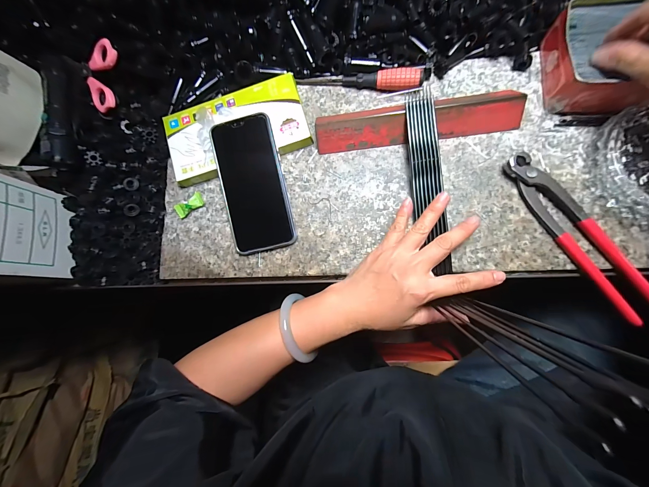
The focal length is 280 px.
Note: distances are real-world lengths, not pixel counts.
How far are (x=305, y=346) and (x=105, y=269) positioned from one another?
0.290 m

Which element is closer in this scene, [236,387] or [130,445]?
[130,445]

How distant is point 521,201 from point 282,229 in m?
0.268

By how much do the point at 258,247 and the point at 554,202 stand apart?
33.3cm

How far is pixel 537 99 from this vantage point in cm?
31.9

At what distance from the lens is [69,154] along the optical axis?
0.348m

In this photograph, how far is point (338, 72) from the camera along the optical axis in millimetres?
357

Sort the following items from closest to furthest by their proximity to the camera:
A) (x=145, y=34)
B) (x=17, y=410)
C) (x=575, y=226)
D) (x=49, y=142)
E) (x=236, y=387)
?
(x=236, y=387) → (x=575, y=226) → (x=49, y=142) → (x=145, y=34) → (x=17, y=410)

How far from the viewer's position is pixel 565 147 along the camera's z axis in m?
0.308

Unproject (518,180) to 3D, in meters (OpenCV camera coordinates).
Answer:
(0.210, -0.069, 0.299)

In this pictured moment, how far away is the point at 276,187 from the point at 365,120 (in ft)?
0.425

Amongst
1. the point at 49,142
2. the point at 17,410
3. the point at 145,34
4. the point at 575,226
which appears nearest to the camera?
the point at 575,226

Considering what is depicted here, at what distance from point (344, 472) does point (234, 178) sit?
0.307 meters

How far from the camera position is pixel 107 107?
14.12 inches

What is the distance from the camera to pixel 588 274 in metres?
0.277

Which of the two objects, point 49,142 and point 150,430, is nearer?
point 150,430

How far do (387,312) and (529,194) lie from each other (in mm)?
202

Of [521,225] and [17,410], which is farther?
[17,410]

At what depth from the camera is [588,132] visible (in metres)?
0.306

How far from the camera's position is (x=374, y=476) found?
0.212 m

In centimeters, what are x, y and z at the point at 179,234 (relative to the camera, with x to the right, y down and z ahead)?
(-18.6, -1.2, 35.4)

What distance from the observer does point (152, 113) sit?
38.2cm

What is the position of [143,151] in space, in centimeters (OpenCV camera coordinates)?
(-24.5, -12.5, 37.3)
